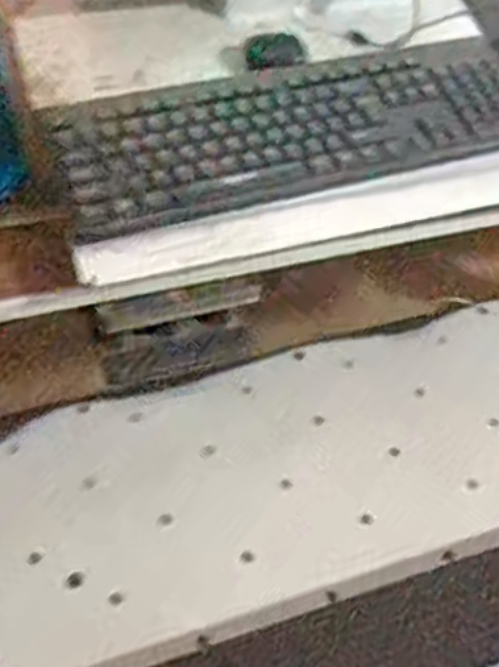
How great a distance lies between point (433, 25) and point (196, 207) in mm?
344

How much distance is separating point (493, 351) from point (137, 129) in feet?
1.280

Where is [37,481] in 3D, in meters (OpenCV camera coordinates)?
(-0.168, 0.117, 0.693)

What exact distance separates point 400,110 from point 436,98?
0.042 meters

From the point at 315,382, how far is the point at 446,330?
147 mm

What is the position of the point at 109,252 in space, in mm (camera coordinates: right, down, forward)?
(-105, -61, 642)

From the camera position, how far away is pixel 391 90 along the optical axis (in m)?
0.750

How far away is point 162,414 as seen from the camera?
2.399 feet

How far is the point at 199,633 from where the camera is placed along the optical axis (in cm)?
60.8

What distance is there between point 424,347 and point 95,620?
14.84 inches

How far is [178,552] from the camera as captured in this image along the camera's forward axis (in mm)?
660

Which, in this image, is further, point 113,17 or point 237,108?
point 113,17

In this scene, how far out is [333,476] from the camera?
2.328 feet

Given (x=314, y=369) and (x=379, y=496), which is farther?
(x=314, y=369)

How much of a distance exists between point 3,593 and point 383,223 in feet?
1.358

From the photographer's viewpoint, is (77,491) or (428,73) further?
(428,73)

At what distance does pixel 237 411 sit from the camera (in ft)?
2.430

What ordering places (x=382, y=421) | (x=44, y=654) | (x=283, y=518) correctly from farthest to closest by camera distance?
(x=382, y=421), (x=283, y=518), (x=44, y=654)

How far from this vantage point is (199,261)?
665mm

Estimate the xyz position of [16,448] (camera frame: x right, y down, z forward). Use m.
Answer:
(-0.190, 0.094, 0.712)

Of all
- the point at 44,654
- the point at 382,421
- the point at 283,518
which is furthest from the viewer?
the point at 382,421

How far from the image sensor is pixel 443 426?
0.753 meters

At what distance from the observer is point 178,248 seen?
25.94 inches
